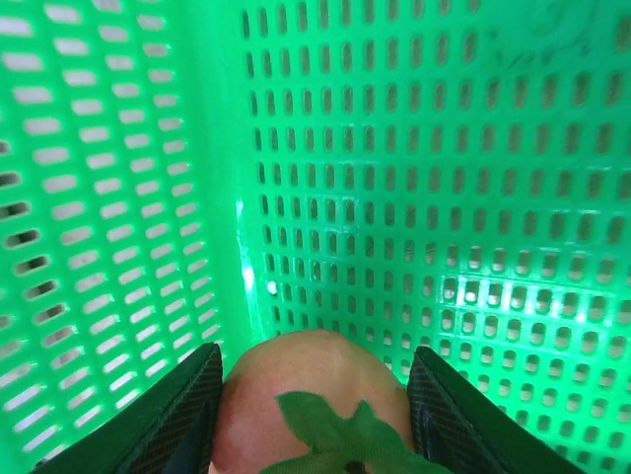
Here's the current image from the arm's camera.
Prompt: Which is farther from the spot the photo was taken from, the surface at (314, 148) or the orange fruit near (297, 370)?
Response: the surface at (314, 148)

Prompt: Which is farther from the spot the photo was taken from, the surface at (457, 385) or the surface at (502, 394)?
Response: the surface at (502, 394)

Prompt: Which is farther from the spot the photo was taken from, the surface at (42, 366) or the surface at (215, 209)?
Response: the surface at (215, 209)

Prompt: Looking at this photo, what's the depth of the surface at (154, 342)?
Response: about 133 mm

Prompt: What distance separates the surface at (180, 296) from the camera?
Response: about 139 mm

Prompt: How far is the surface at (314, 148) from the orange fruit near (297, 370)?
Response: about 69 mm

